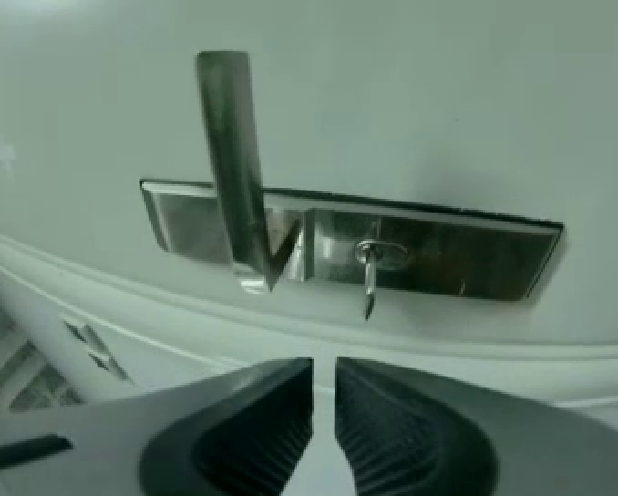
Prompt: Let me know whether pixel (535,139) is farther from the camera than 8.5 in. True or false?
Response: False

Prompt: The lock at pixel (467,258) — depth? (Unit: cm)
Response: 17.5 cm, roughly.

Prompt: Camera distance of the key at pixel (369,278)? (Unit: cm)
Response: 20.0 cm from the camera.

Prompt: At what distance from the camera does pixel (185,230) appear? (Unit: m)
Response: About 0.228 m.

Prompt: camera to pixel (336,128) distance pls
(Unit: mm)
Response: Somewhere near 161 mm.

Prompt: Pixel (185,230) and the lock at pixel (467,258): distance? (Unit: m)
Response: 0.227 m

